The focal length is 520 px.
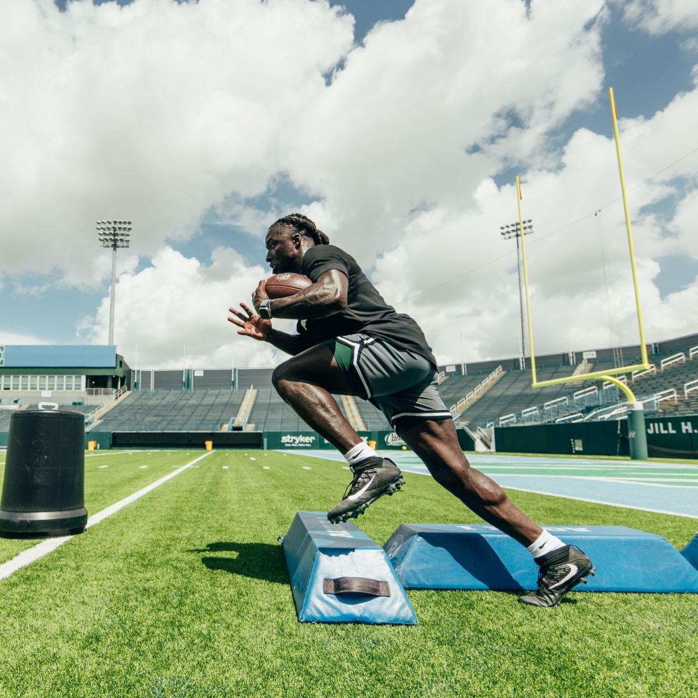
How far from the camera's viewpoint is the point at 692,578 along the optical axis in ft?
8.70

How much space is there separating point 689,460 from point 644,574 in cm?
1737

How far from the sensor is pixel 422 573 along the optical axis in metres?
2.64

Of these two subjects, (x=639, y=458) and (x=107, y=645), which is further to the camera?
(x=639, y=458)

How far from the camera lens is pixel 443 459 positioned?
8.61ft

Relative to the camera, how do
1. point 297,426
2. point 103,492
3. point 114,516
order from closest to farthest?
point 114,516
point 103,492
point 297,426

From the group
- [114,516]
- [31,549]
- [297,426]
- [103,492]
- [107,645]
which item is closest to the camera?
[107,645]

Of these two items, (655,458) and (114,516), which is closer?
(114,516)

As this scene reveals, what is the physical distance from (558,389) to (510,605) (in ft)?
130

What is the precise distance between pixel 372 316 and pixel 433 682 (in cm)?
166

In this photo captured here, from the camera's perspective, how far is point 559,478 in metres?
10.6

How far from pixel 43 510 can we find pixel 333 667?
303 centimetres

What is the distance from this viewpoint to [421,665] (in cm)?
170

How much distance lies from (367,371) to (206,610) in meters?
1.26

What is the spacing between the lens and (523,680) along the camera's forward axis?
1.61 meters

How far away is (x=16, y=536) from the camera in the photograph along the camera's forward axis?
12.3 feet

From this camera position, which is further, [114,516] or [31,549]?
[114,516]

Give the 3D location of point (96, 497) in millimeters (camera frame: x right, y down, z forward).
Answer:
(-3248, 1914, 6641)

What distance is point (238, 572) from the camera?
283cm

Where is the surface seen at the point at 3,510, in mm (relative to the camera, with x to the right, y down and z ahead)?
(-2557, 1198, 3812)

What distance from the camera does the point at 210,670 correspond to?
162 cm

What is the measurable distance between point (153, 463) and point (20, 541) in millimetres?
12814

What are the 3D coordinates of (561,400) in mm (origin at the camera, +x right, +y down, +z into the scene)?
(11894, 2880, 28844)
